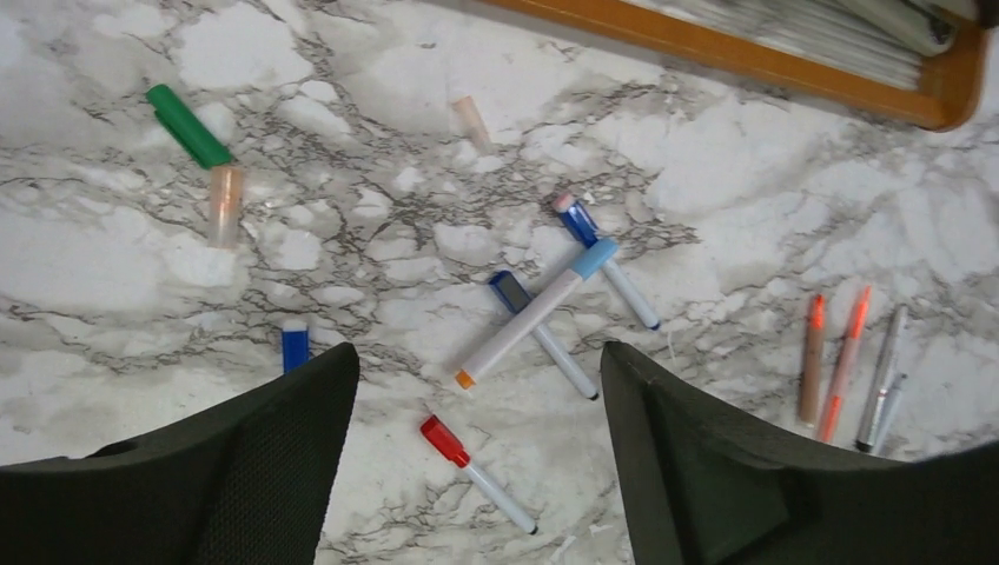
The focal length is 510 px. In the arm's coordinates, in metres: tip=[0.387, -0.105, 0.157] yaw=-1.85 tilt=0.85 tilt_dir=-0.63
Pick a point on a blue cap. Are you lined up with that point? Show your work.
Blue cap: at (588, 264)
Where the gripper would land if lowered straight down: (394, 300)
Error right in the image ≈ 0.109 m
Error up in the image ≈ 0.020 m
Image right, in the arm's axes = (cos(yaw), sin(yaw)) = (cos(-1.85), sin(-1.85)) = (-0.276, -0.961)
Image up, in the arm's axes = (-sin(yaw), cos(yaw)) = (0.961, -0.276)
Move = error right * image right + error up * image up = 0.109 * (-0.276, -0.961) + 0.020 * (0.961, -0.276) = (-0.011, -0.110) m
Goal = tip + move = (0.387, -0.105) + (-0.011, -0.110) = (0.376, -0.215) m
Distance to move = sqrt((-0.011)^2 + (-0.110)^2) = 0.111 m
Lined up (within 0.02 m)? 0.111 >= 0.02, so no
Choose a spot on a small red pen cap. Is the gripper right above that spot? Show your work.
Small red pen cap: at (435, 430)
Where the gripper would land if lowered straight down: (394, 300)
Error right in the image ≈ 0.019 m
Error up in the image ≈ -0.073 m
Image right, in the arm's axes = (cos(yaw), sin(yaw)) = (cos(-1.85), sin(-1.85)) = (-0.276, -0.961)
Image up, in the arm's axes = (-sin(yaw), cos(yaw)) = (0.961, -0.276)
Move = error right * image right + error up * image up = 0.019 * (-0.276, -0.961) + (-0.073) * (0.961, -0.276) = (-0.075, 0.002) m
Goal = tip + move = (0.387, -0.105) + (-0.075, 0.002) = (0.312, -0.103) m
Distance to move = sqrt((-0.075)^2 + 0.002^2) = 0.075 m
Lined up (within 0.02 m)? 0.075 >= 0.02, so no
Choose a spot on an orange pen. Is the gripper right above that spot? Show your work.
Orange pen: at (816, 324)
Where the gripper would land if lowered straight down: (394, 300)
Error right in the image ≈ 0.322 m
Error up in the image ≈ -0.031 m
Image right, in the arm's axes = (cos(yaw), sin(yaw)) = (cos(-1.85), sin(-1.85)) = (-0.276, -0.961)
Image up, in the arm's axes = (-sin(yaw), cos(yaw)) = (0.961, -0.276)
Move = error right * image right + error up * image up = 0.322 * (-0.276, -0.961) + (-0.031) * (0.961, -0.276) = (-0.119, -0.301) m
Goal = tip + move = (0.387, -0.105) + (-0.119, -0.301) = (0.268, -0.406) m
Distance to move = sqrt((-0.119)^2 + (-0.301)^2) = 0.324 m
Lined up (within 0.02 m)? 0.324 >= 0.02, so no
